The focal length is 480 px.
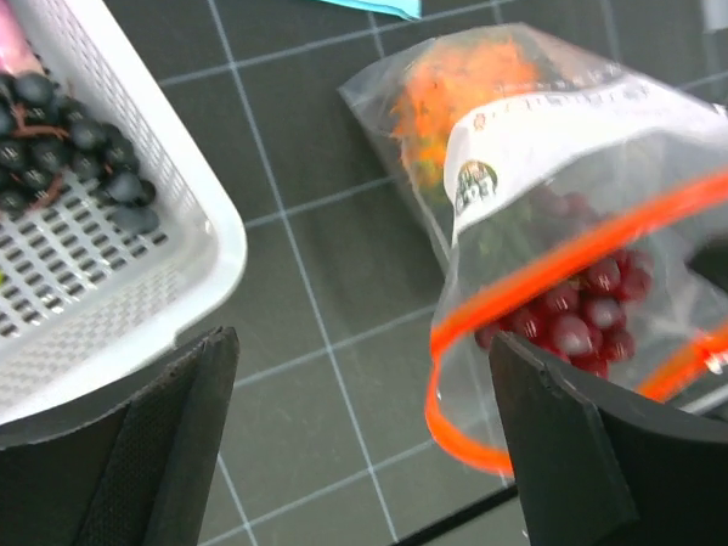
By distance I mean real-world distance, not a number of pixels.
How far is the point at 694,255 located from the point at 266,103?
28.1 centimetres

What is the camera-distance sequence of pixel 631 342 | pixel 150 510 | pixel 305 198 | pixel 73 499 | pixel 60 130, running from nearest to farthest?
pixel 73 499, pixel 150 510, pixel 631 342, pixel 60 130, pixel 305 198

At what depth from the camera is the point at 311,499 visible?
37.6cm

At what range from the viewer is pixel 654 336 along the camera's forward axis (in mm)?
225

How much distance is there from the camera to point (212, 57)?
333mm

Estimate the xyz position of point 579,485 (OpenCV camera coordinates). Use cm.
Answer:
(4.0, 3.9, 8.6)

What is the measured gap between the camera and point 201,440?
0.382 ft

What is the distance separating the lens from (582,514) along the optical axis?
3.32 inches

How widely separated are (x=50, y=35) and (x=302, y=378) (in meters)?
0.27

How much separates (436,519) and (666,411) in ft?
1.24

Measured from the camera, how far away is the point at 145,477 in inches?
3.45

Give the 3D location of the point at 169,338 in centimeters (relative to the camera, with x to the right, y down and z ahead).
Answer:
(-9.8, 3.3, 24.1)

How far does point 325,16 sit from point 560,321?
0.891 ft

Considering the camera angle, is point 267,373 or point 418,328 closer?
point 267,373

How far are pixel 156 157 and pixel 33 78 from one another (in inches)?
3.05

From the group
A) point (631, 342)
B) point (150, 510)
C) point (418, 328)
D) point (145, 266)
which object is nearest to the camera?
point (150, 510)

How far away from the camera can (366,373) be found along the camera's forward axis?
37.8cm

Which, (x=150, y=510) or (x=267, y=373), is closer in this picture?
(x=150, y=510)

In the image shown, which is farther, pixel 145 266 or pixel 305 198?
pixel 305 198

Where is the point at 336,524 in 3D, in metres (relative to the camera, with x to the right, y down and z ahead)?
(-0.023, 0.205, 0.383)

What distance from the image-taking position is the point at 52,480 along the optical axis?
6.2cm

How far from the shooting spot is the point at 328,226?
362mm

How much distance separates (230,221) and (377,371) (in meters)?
0.19
